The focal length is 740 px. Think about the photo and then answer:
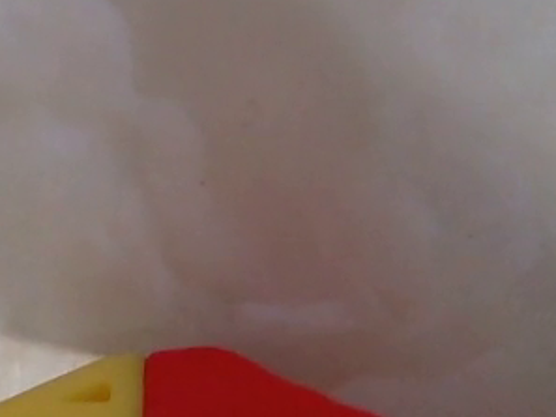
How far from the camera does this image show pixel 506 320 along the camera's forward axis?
0.346ft

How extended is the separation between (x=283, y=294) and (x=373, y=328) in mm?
13

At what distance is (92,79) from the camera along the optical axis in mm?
90

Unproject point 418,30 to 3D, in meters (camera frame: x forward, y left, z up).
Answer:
(0.092, -0.017, 0.022)

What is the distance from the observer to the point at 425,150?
97 mm

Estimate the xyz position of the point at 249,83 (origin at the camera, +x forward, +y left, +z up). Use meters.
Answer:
(0.092, 0.004, 0.016)

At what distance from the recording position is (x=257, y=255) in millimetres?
99

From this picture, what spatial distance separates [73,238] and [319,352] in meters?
0.036

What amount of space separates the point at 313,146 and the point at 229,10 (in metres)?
0.020

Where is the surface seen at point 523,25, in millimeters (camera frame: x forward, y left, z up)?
(93, -29, 22)

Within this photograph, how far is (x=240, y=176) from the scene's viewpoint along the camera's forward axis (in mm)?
96

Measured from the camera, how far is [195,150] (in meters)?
0.094

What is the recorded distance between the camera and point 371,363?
10.6 centimetres

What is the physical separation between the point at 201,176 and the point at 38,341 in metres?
0.033

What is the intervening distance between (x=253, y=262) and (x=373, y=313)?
1.7 cm

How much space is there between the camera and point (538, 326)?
0.106 metres

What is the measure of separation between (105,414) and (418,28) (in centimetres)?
5.7

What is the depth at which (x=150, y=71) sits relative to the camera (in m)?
0.090
